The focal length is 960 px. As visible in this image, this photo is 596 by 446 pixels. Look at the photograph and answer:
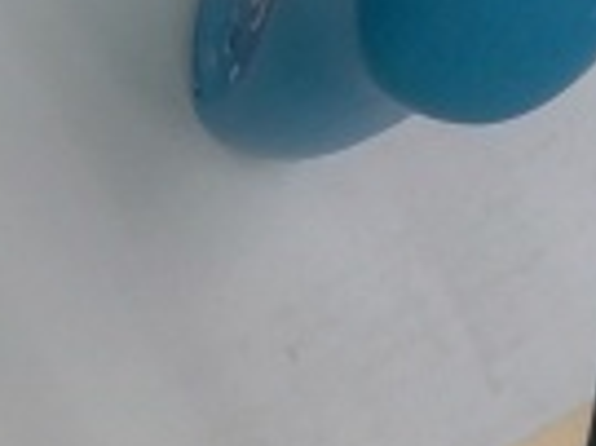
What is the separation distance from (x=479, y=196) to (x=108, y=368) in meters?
0.144

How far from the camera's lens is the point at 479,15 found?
0.578ft

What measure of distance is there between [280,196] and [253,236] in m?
0.017

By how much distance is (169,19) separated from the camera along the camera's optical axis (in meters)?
0.330

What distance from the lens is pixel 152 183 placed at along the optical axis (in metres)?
0.334

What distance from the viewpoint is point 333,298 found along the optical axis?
1.155 feet

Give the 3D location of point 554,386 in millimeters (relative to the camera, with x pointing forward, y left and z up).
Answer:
(375, -90, -60)

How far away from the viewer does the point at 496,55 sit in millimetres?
182

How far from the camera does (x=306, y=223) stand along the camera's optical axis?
0.348 meters

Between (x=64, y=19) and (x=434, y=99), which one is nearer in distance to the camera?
(x=434, y=99)

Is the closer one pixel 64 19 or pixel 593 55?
pixel 593 55

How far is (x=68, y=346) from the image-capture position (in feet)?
1.091

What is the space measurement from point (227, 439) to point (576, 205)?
0.148 metres

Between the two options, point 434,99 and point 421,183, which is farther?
point 421,183

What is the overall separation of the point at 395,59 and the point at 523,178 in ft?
0.616

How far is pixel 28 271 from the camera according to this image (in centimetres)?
32.7

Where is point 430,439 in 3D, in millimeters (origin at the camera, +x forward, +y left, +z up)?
(366, -47, -79)

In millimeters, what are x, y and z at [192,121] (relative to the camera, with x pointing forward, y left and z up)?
(336, 37, 35)

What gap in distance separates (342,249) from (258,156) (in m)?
0.051

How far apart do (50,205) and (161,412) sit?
85 millimetres

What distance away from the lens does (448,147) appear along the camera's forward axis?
35.8 centimetres
